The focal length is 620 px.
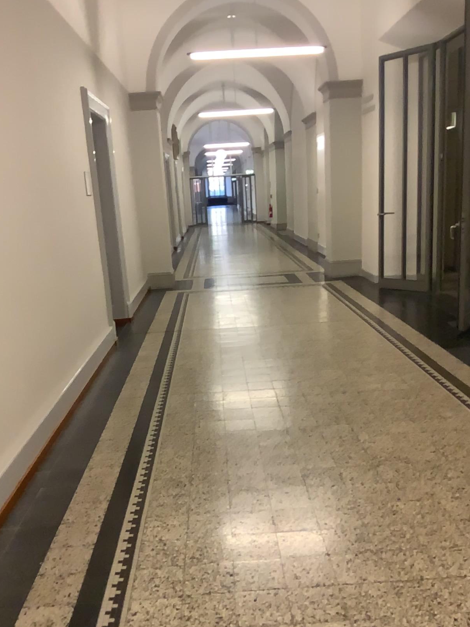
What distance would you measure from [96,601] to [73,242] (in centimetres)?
323

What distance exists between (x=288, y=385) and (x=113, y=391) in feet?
4.49

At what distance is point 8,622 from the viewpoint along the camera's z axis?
222cm

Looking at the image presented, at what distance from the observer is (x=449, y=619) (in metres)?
2.13

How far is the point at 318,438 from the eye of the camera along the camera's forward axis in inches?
147

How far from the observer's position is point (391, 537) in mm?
2639

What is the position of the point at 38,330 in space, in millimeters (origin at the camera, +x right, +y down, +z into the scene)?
(-1237, 105, 3870)

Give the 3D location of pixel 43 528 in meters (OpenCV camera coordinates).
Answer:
(-0.89, 1.00, 2.85)

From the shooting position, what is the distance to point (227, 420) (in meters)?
4.09

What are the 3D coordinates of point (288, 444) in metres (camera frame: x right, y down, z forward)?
(0.32, 0.78, 3.67)

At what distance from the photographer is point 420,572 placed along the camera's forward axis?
2393 millimetres

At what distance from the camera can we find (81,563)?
8.41ft

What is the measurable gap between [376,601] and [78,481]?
173cm

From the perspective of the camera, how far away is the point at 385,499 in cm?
296

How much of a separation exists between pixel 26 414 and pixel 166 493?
1000mm

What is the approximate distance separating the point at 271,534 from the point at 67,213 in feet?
10.3

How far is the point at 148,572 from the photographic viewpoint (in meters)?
2.49

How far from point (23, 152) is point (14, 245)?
2.29 ft
